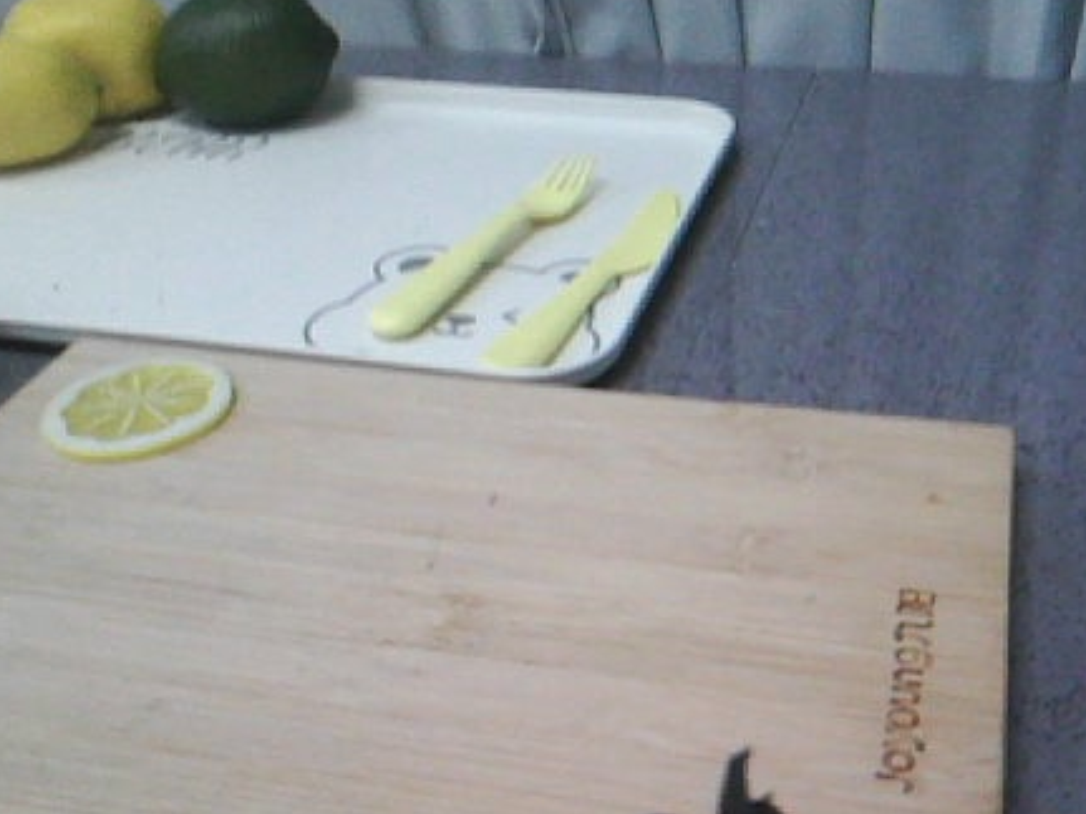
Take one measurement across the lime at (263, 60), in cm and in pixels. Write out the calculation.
True size ~ 8.4 cm
Endpoints: (157, 60), (333, 60)
Size in pixels = 333 - 157 = 176 px
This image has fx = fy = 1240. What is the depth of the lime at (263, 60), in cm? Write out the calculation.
Depth = focal length * true size / size in pixels = 1240 * 8.4 / 176 = 59.2 cm
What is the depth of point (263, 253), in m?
0.53
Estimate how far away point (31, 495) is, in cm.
37.8
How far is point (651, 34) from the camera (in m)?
0.72
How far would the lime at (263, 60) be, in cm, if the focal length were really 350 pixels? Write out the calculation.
Depth = focal length * true size / size in pixels = 350 * 8.4 / 176 = 16.7 cm
